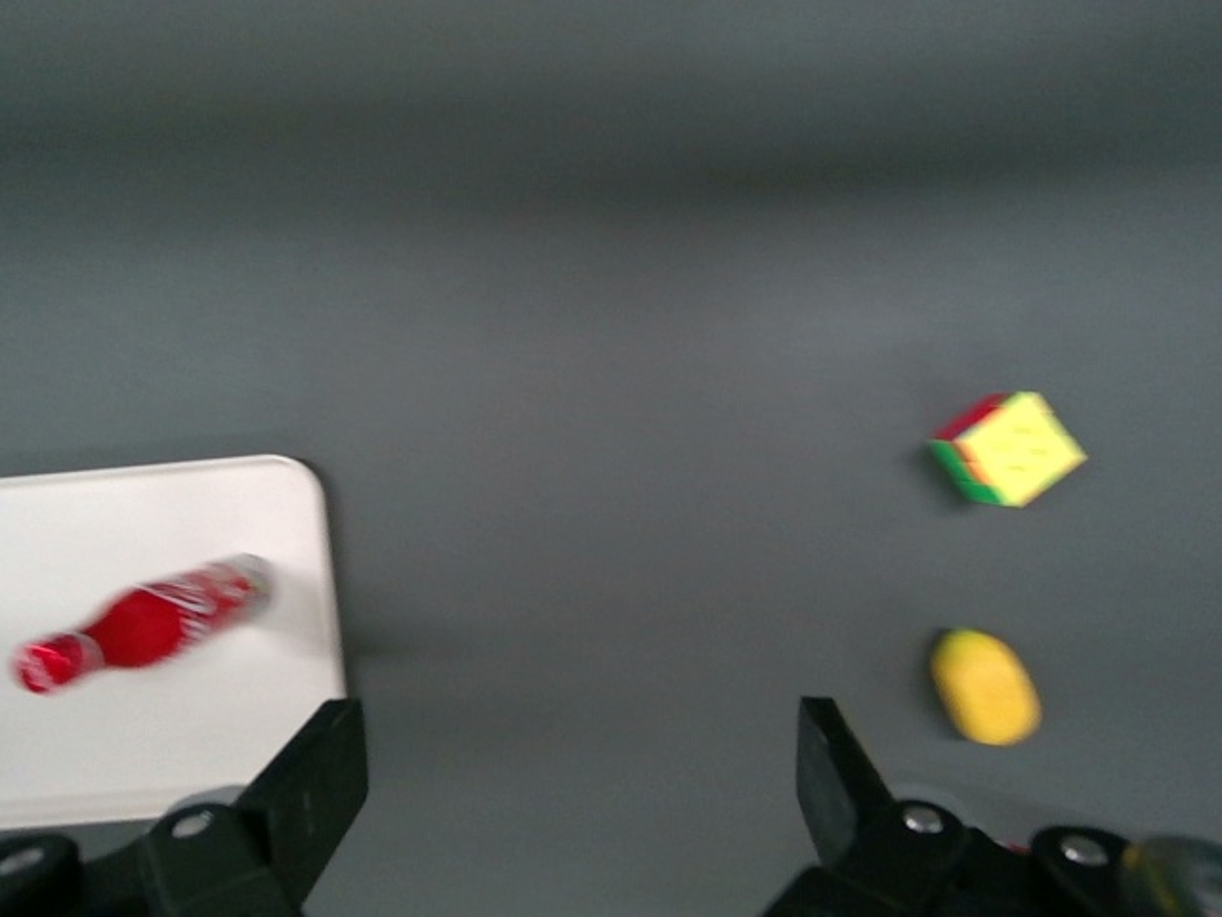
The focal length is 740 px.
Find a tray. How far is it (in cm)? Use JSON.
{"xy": [117, 746], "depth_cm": 55.4}
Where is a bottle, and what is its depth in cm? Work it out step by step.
Location: (159, 619)
Edge pixels: (128, 591), (162, 660)
Apparent size = √((162 - 128)² + (660 - 591)²) = 77 px
Actual size ≈ 4.5 cm
Depth = focal length × actual size / apparent size = 740 × 4.5 / 77 = 43.2 cm
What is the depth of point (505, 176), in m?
0.529
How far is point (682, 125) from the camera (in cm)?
52.4
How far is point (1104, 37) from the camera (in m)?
0.513
